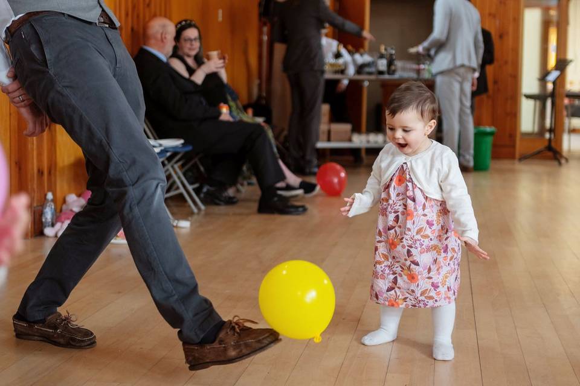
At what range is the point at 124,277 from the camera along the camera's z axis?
3.22 meters

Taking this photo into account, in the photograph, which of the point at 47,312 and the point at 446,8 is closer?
the point at 47,312

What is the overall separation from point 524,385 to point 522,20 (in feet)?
26.3

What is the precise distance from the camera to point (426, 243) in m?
2.24

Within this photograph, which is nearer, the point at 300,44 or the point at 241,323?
the point at 241,323

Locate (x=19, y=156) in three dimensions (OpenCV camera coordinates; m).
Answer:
(-1.44, -0.19, 4.00)

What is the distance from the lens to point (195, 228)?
449 cm

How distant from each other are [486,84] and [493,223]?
4275 millimetres

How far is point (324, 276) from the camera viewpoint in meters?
2.11

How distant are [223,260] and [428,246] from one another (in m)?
1.54

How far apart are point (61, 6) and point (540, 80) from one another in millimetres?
8226

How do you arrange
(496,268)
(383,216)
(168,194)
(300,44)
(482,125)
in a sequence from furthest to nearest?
(482,125), (300,44), (168,194), (496,268), (383,216)

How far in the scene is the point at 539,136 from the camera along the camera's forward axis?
9570 mm

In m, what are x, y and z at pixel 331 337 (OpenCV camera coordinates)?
(0.14, 0.47, 2.44)

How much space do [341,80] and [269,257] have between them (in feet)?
16.3

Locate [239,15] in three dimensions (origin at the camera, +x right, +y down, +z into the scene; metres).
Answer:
(-0.56, -1.96, 8.31)

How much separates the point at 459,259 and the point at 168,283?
917 mm

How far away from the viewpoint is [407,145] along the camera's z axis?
86.7 inches

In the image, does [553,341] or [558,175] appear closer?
[553,341]

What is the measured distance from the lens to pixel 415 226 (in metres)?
2.24

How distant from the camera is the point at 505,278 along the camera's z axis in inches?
128

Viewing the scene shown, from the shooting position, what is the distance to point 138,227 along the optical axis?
6.07 ft

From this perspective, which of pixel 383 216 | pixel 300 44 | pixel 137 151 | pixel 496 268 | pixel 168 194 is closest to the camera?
pixel 137 151
